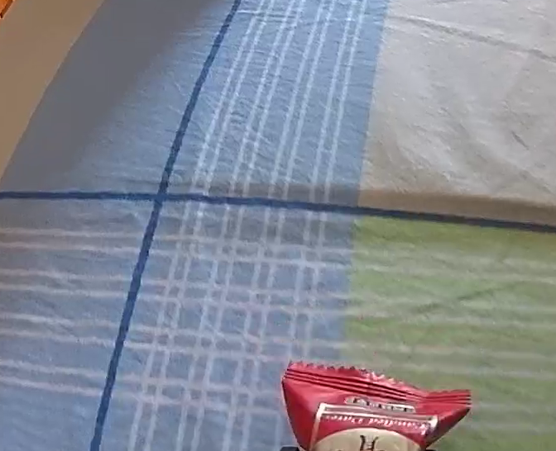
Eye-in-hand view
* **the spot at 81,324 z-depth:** 19.5 centimeters.
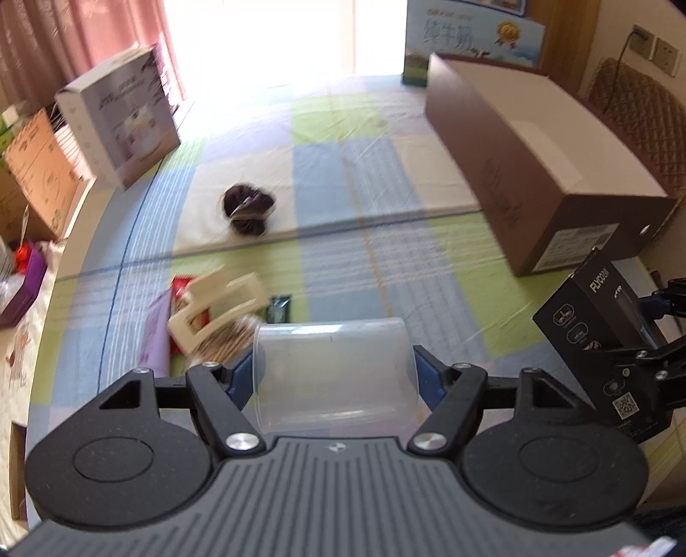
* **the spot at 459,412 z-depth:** 6.9 centimeters.
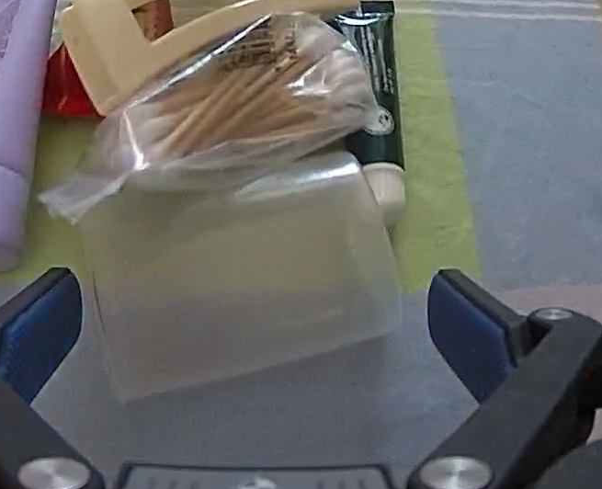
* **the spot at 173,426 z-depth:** 17.2 centimeters.
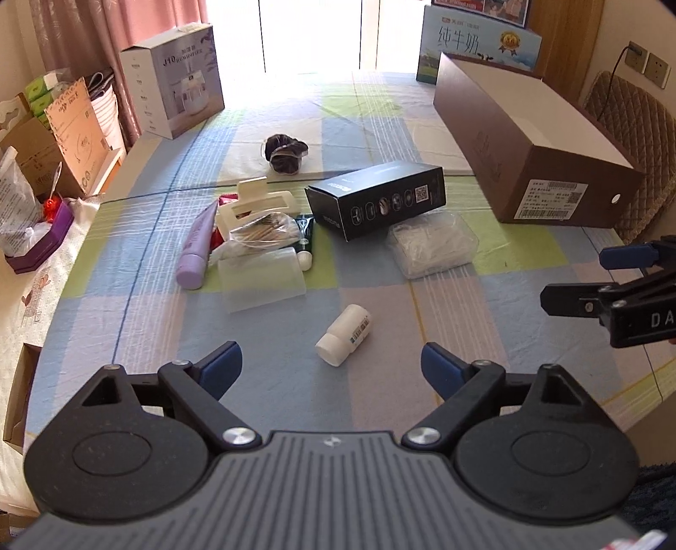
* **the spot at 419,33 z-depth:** 134.1 centimeters.
